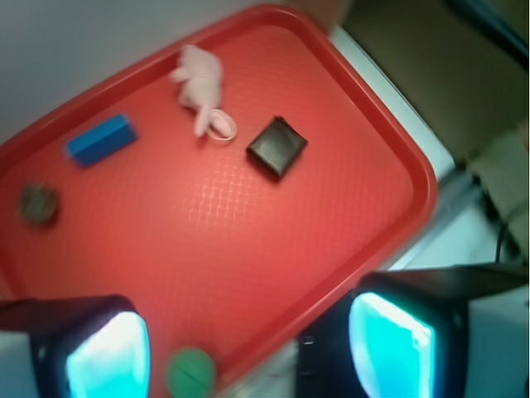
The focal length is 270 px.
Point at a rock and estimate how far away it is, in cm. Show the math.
Position in the image: (38, 206)
Opposite edges: (19, 199), (55, 211)
Size in pixels = √((55 − 19)² + (211 − 199)²) = 38 px
Physical size ≈ 3.7 cm
Depth = focal length × physical size ÷ size in pixels = 270 × 3.7 ÷ 38 = 26.3 cm
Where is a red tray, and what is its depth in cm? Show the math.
Position in the image: (398, 157)
Opposite edges: (102, 82), (295, 336)
Size in pixels = √((295 − 102)² + (336 − 82)²) = 319 px
Physical size ≈ 32.9 cm
Depth = focal length × physical size ÷ size in pixels = 270 × 32.9 ÷ 319 = 27.8 cm
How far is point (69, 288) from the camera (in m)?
0.262
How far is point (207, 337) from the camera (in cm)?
26.4
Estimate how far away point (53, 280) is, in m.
0.261
